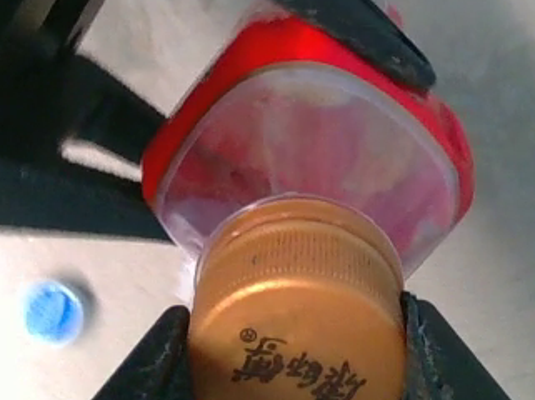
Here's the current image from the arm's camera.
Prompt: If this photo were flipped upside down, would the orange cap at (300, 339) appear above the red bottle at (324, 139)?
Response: yes

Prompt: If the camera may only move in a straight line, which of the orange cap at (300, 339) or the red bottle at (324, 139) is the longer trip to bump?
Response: the red bottle

